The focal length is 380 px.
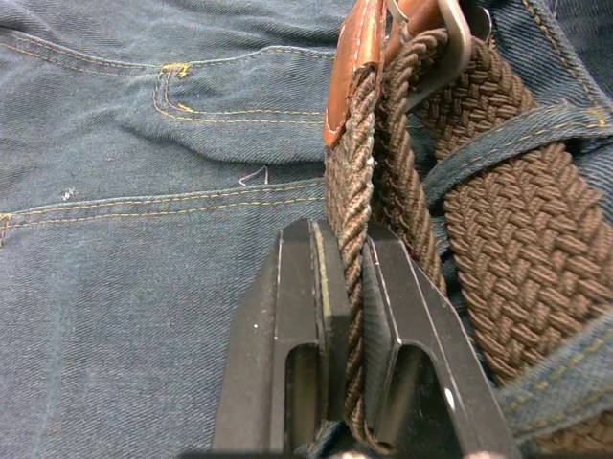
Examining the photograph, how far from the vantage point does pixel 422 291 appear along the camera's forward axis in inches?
2.54

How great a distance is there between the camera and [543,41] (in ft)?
0.358

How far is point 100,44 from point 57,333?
0.171 metres

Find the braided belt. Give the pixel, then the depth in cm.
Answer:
(507,259), 8.5 cm

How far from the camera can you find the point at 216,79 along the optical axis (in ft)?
0.611

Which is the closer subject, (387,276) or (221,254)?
(387,276)

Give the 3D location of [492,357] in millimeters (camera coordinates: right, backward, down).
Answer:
(40, -79, 27)

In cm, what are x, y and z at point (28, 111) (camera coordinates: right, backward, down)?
(-15.6, -21.3, -6.7)

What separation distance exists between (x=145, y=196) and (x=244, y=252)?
0.057 meters

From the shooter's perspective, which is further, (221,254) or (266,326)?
(221,254)

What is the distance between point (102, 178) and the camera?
7.00 inches

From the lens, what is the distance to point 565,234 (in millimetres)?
80

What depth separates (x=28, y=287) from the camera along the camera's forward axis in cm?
16.2

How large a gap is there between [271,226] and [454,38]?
0.273 ft

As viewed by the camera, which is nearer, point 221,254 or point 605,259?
point 605,259

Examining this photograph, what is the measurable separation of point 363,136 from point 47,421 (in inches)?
5.74

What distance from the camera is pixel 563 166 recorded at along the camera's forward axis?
0.089m

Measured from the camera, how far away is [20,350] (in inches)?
5.87
